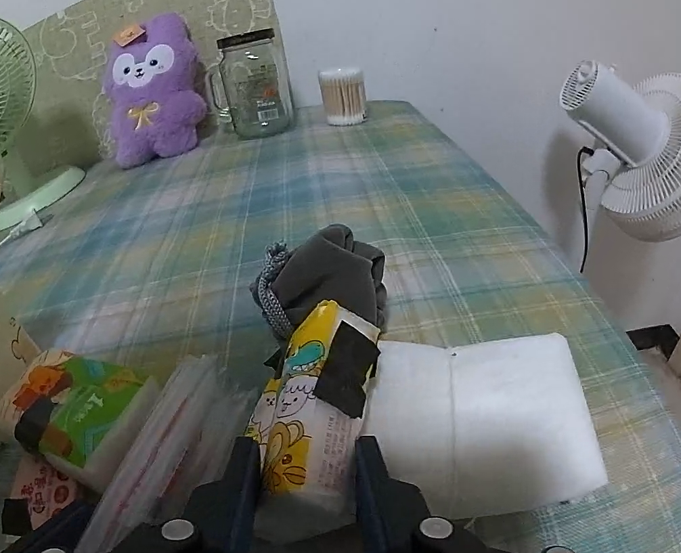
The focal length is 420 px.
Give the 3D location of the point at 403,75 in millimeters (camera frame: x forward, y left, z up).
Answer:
(591, -102, 315)

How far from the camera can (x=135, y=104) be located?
47.1 cm

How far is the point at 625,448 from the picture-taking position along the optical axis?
130 mm

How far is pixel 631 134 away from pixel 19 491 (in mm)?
711

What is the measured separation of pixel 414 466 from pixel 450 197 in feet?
0.786

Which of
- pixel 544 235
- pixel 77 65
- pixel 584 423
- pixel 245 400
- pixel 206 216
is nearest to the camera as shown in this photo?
pixel 584 423

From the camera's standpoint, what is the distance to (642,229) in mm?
487

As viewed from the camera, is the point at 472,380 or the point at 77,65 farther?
the point at 77,65

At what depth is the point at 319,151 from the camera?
0.426 m

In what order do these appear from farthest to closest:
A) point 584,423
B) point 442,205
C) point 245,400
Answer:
point 442,205
point 245,400
point 584,423

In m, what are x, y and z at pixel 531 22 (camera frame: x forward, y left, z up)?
(0.541, -0.317, 0.429)

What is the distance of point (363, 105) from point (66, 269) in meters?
0.396

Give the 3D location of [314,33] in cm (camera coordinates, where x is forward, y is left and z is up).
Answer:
(54.3, 3.0, 36.3)

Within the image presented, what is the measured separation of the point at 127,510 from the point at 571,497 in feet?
0.474

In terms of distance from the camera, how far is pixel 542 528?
112 mm

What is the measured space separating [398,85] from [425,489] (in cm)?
61.5

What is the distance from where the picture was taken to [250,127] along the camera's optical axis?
500 mm

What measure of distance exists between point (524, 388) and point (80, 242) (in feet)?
1.250

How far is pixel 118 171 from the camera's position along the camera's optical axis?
0.516 meters

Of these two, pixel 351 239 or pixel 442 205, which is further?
pixel 442 205

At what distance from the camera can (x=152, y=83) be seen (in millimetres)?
467

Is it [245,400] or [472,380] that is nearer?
[472,380]

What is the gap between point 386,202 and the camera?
0.313 m
